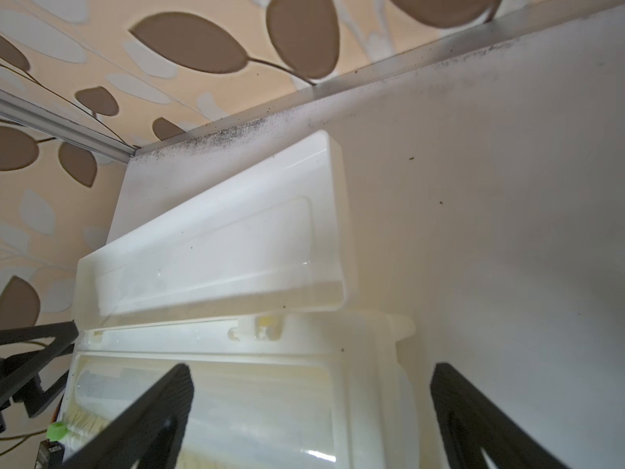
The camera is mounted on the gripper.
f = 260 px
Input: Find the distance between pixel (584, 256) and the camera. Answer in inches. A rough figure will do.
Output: 5in.
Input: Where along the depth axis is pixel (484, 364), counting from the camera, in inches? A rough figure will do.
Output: 6in.
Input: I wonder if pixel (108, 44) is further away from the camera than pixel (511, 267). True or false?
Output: True.
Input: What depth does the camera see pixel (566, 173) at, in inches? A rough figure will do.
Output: 6in.
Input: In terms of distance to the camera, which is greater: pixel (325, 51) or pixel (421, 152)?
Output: Pixel (325, 51).
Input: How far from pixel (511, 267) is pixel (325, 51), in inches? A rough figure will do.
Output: 9in.
